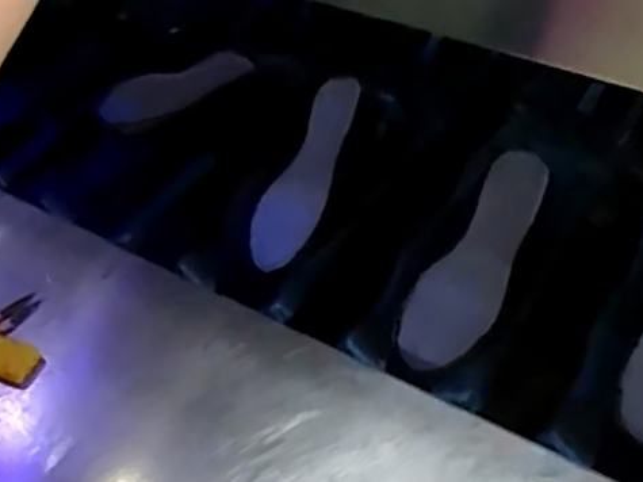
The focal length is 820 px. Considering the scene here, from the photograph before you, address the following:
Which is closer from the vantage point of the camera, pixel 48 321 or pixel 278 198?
pixel 48 321

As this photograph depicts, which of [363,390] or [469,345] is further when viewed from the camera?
[469,345]

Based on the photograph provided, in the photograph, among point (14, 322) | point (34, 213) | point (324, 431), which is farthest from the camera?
point (34, 213)

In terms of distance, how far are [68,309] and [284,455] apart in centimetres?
25.5

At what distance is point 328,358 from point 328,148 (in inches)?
10.22

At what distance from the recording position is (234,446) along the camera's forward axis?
638 mm

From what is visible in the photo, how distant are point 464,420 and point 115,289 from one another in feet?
1.102

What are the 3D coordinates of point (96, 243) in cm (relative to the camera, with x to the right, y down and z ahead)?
(-22.0, 0.2, 79.8)

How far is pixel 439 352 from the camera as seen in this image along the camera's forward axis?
0.746 m

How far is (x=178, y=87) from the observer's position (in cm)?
89.1

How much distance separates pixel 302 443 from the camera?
637 mm

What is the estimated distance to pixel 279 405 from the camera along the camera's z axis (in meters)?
0.660

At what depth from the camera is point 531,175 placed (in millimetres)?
769

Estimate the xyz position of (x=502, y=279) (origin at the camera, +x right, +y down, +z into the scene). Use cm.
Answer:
(16.6, 3.5, 75.3)

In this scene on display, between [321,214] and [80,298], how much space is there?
0.254m

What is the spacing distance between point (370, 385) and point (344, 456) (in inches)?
2.84

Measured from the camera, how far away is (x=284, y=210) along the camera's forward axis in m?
0.848

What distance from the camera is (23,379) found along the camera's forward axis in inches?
26.82

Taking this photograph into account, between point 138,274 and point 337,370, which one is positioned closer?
point 337,370

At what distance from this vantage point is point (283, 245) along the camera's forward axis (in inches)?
32.92

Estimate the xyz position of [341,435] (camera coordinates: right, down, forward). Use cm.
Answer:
(1.6, 15.1, 64.0)

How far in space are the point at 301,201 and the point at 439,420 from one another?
11.69 inches

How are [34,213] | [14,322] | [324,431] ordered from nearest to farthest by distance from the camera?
[324,431] < [14,322] < [34,213]
